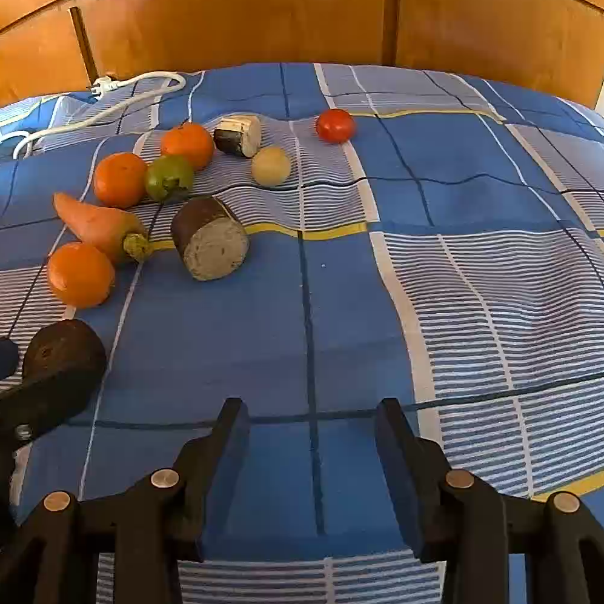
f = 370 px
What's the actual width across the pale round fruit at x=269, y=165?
Approximately 0.025 metres.

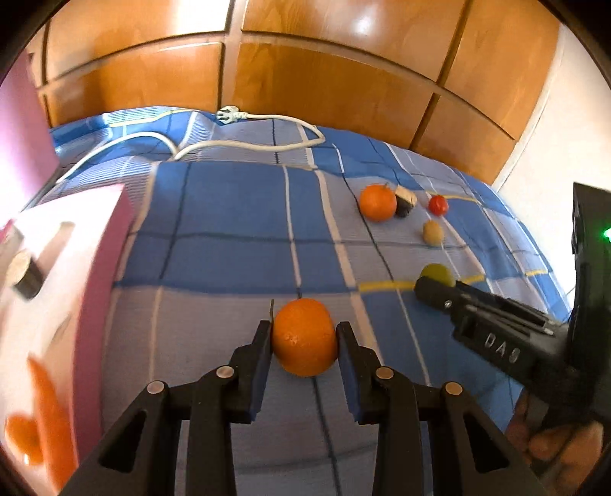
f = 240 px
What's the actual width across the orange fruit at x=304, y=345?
Approximately 0.029 metres.

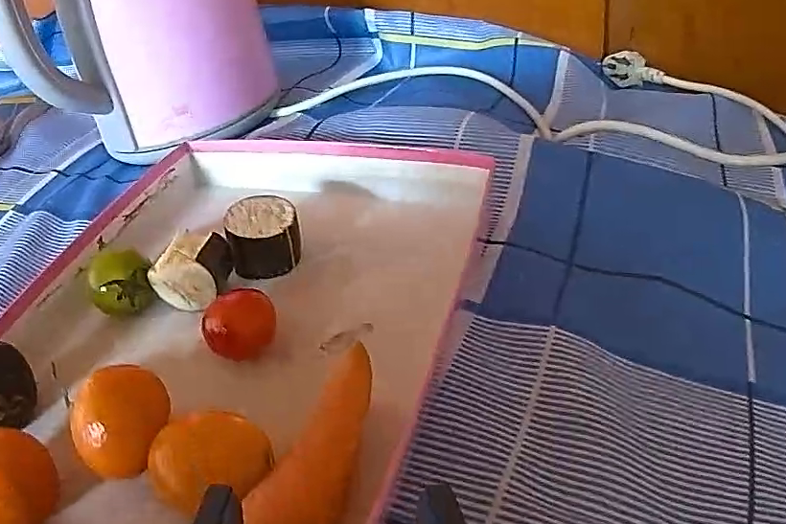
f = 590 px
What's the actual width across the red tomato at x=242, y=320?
Approximately 0.029 metres.

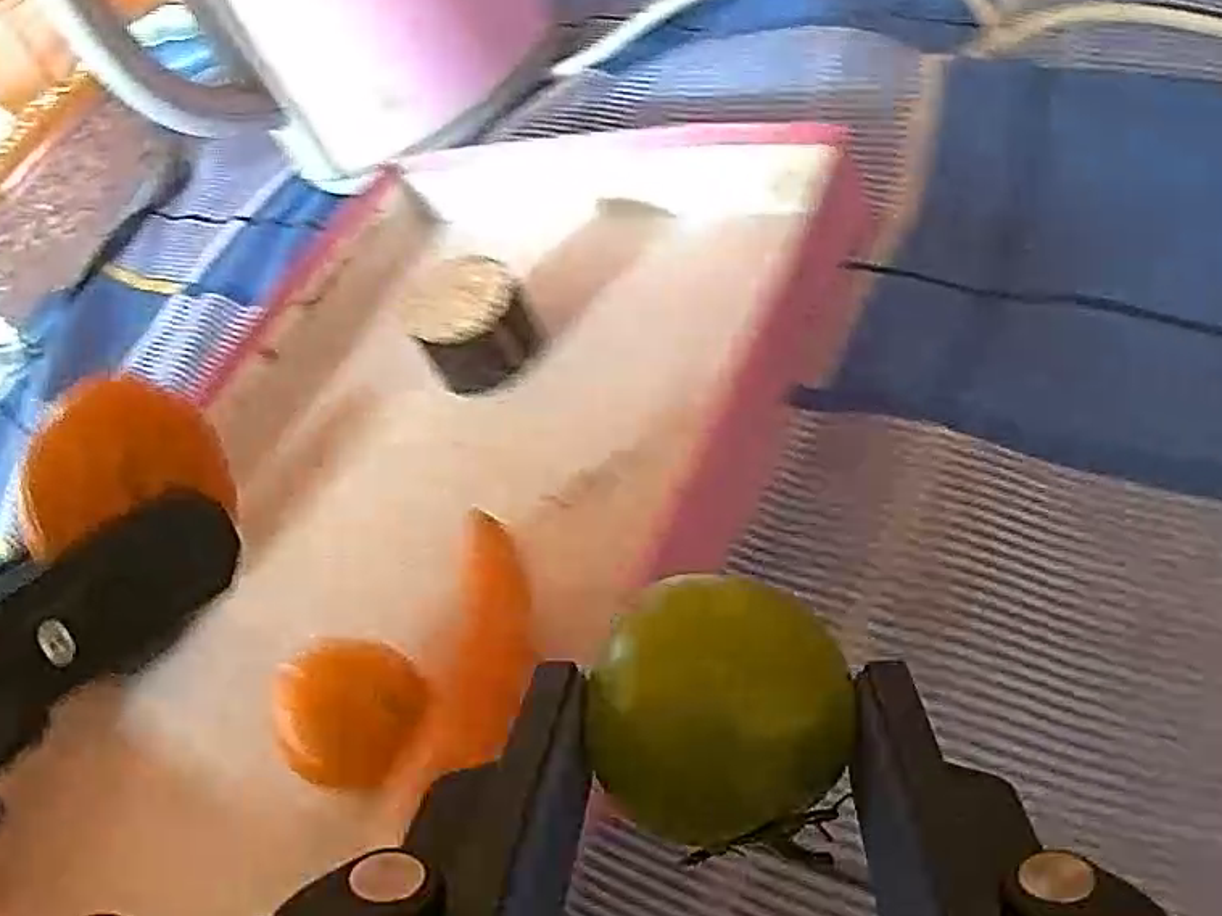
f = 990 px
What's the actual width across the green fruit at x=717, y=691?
Approximately 0.031 metres.

